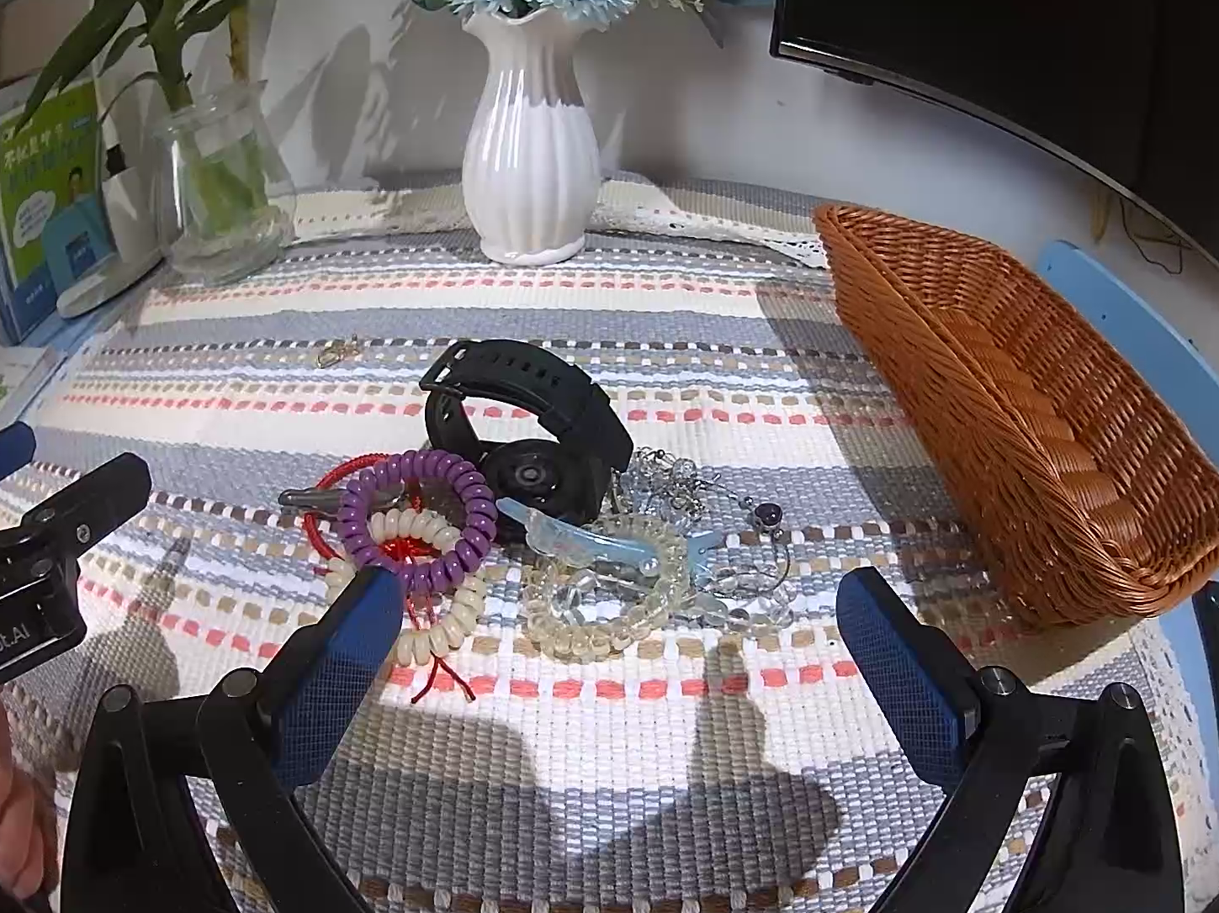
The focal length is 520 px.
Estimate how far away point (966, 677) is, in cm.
6.3
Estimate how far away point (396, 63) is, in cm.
34.0
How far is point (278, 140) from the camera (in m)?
0.369
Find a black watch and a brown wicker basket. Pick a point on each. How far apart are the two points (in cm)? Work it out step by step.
Black watch: at (561, 476), depth ≈ 18.1 cm
Brown wicker basket: at (996, 340), depth ≈ 29.8 cm
Offset across the image ≈ 29.7 cm
Depth offset = 29.8 − 18.1 = 11.7 cm
Straight-line distance = √(offset across the image² + depth offset²) = √(29.7² + 11.7²) = 31.9 cm
